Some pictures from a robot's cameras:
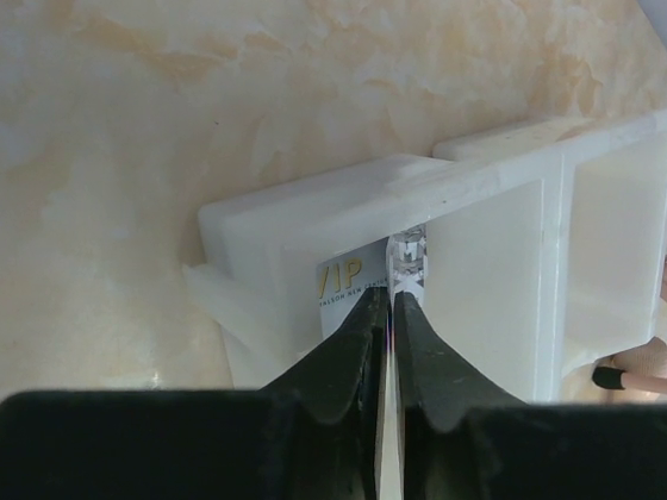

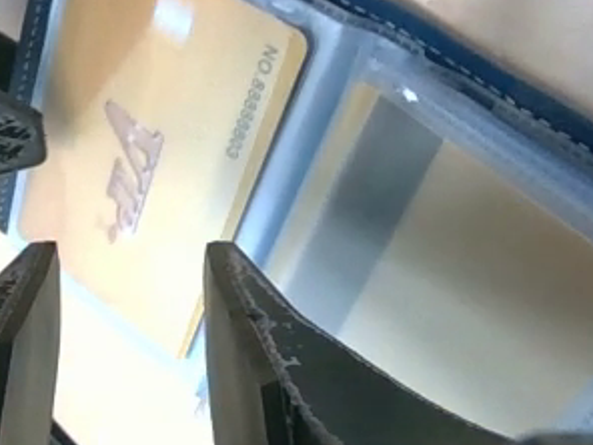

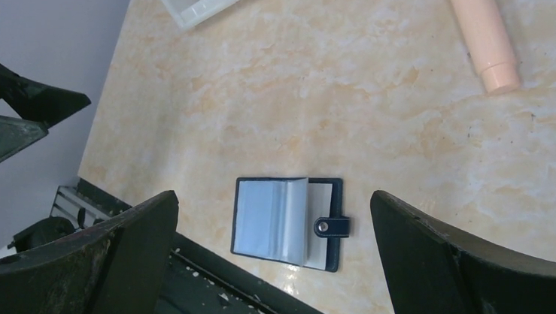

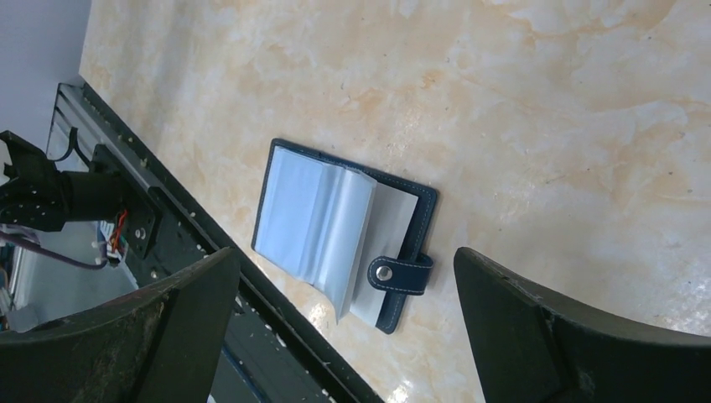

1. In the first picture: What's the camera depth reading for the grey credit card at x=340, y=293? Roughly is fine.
208 millimetres.
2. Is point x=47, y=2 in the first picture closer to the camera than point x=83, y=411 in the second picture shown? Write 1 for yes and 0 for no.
1
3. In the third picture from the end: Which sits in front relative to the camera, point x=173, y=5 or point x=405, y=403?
Point x=405, y=403.
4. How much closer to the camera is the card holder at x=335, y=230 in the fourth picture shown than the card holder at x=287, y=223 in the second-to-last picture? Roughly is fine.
133 millimetres.
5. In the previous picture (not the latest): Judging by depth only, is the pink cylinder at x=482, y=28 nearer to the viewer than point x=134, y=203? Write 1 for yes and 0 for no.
1
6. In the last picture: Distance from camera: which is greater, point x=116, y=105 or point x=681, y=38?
Point x=116, y=105.
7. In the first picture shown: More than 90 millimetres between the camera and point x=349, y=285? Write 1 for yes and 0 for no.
1
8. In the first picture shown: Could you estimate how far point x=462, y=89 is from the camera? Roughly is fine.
257 millimetres.
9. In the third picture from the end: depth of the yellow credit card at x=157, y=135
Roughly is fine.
176 millimetres.
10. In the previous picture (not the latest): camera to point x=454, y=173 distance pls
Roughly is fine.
309 millimetres.
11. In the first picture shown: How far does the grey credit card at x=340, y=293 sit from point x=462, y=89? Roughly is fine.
128 millimetres.
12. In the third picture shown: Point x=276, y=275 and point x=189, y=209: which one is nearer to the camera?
Point x=276, y=275.
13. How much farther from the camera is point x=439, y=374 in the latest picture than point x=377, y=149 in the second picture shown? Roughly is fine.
82 millimetres.
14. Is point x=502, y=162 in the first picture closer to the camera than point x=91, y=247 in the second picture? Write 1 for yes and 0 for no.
1
